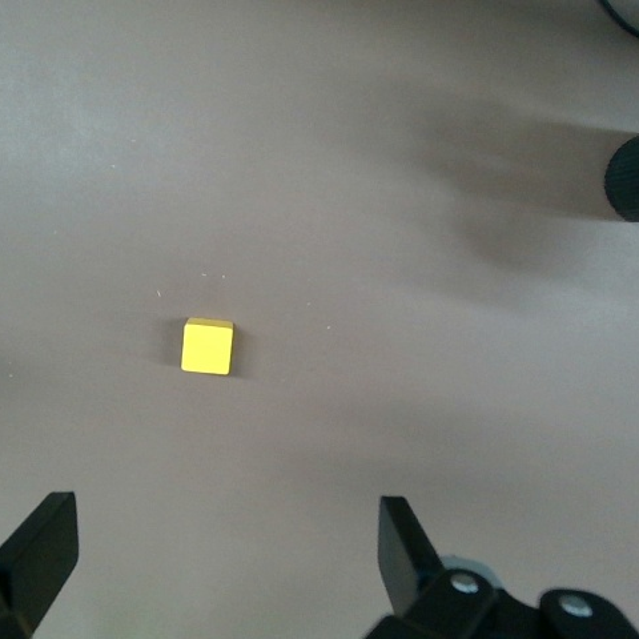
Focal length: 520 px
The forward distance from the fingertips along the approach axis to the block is 0.371 meters.
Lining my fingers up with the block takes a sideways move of 0.046 meters left.
